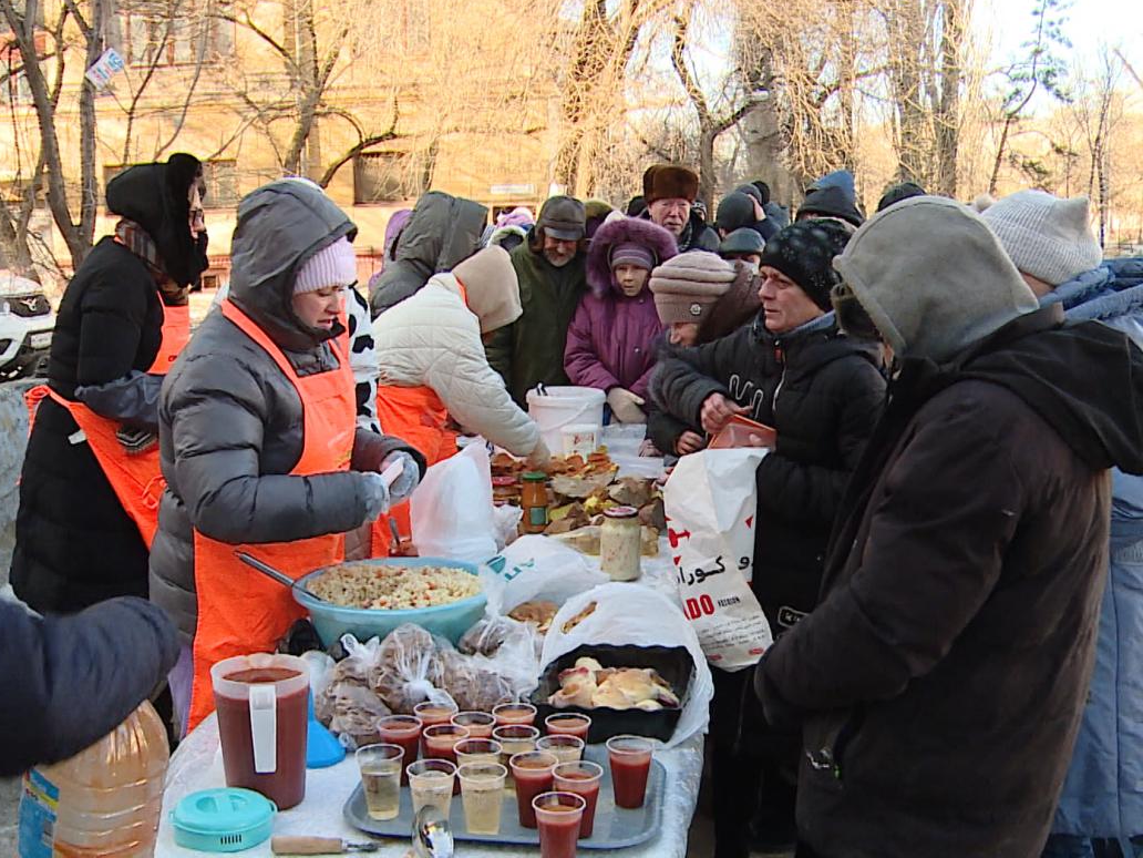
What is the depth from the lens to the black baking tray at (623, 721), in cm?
228.3
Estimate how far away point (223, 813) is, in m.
1.837
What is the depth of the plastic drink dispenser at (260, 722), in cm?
189.9
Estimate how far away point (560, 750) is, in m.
1.924
